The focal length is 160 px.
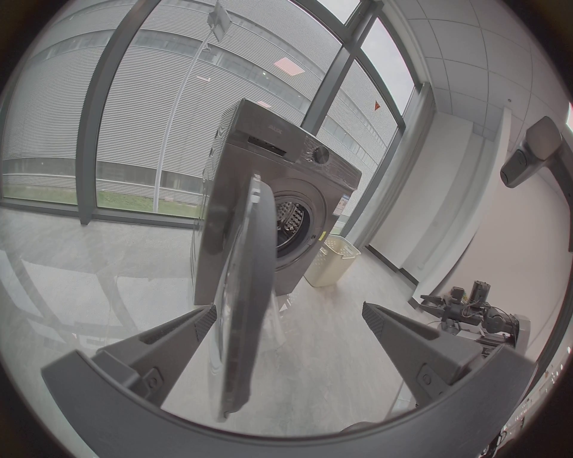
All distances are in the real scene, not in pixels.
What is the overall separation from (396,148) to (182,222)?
8.855ft

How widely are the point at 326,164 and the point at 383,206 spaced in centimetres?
201.9

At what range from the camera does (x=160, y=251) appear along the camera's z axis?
0.783 m

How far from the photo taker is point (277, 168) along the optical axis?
44.6cm

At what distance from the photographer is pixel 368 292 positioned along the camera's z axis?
1369 mm

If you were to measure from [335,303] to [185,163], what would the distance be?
57.75 inches

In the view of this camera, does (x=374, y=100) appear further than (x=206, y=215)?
Yes

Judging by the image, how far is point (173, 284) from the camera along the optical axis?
663 millimetres

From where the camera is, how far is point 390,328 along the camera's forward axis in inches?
2.41

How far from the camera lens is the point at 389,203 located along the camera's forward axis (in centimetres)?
214.9

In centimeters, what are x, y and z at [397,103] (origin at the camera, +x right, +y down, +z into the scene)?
(149.7, -167.3, 142.9)

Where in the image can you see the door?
(244, 298)

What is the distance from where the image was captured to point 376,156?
71.51 inches

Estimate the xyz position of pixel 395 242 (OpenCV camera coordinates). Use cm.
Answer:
(185.6, 23.6, 229.8)

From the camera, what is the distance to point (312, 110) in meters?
1.057

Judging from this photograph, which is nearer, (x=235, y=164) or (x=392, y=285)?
(x=235, y=164)

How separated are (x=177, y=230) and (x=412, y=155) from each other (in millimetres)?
3044

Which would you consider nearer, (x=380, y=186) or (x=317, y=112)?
(x=317, y=112)
